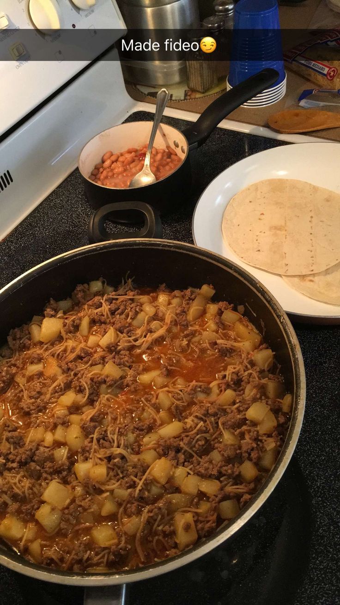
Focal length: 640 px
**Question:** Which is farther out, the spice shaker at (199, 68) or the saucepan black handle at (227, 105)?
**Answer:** Looks like the spice shaker.

